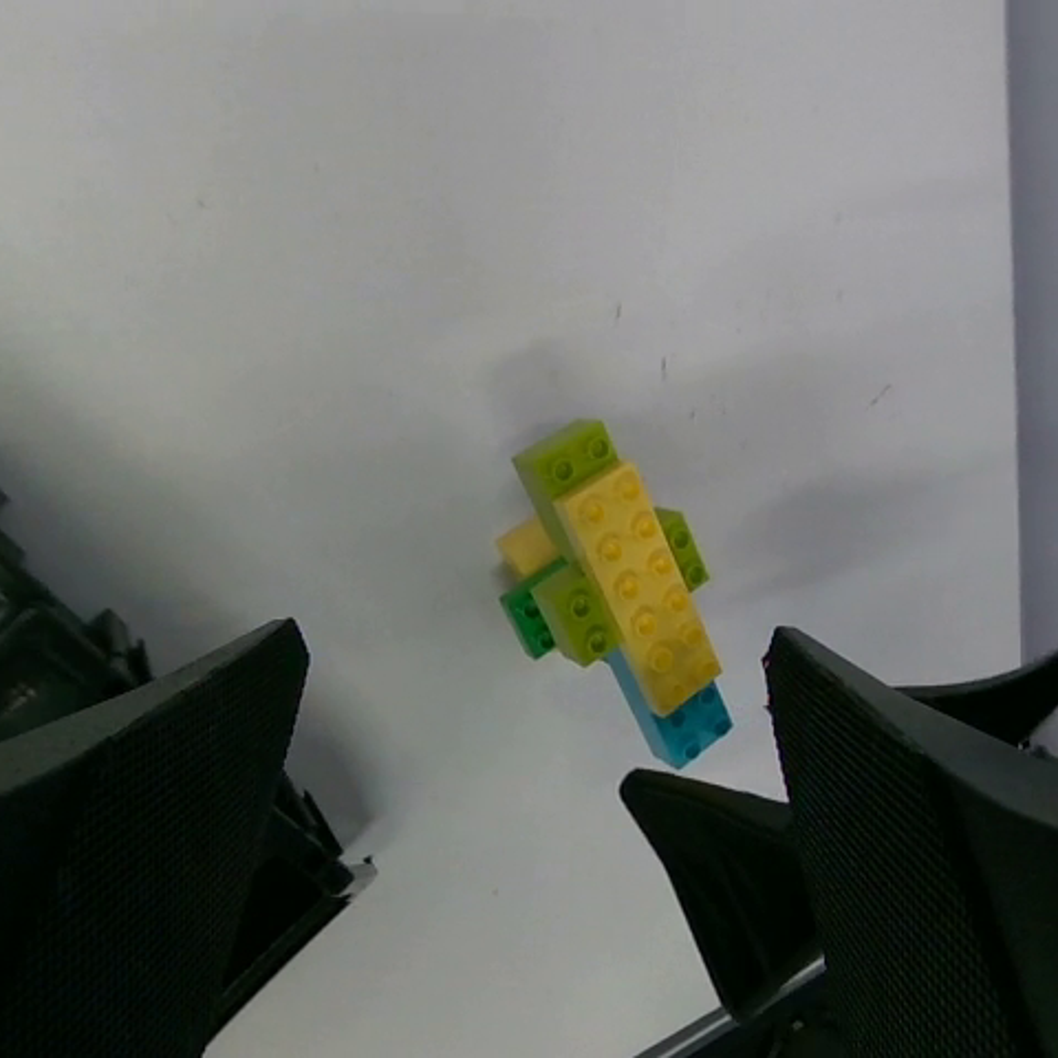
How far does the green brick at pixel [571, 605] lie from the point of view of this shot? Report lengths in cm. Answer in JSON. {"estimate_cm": 31.4}
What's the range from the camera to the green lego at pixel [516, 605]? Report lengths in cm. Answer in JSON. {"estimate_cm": 36.7}
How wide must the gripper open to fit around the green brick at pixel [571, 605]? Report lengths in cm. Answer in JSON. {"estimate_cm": 2.2}
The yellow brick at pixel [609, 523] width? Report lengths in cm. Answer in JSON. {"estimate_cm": 3.0}
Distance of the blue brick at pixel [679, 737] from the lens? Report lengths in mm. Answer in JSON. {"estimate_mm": 338}
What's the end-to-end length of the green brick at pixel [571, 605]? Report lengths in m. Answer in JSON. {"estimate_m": 0.037}
